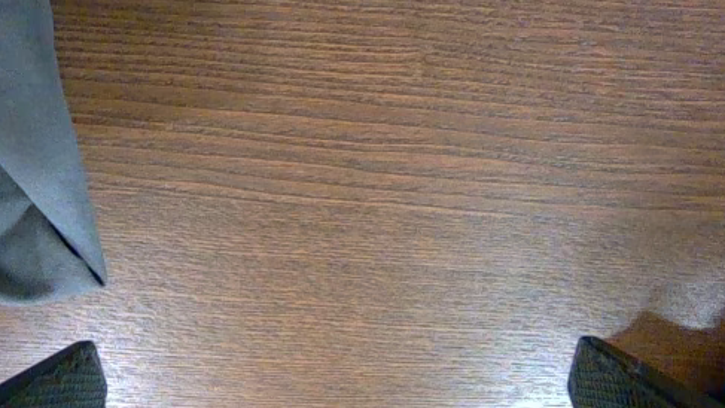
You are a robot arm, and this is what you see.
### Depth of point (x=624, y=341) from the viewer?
8 in.

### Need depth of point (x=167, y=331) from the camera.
Estimated at 8 in.

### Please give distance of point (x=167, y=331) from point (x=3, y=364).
That's roughly 3 in.

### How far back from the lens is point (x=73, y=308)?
It's roughly 8 in from the lens.

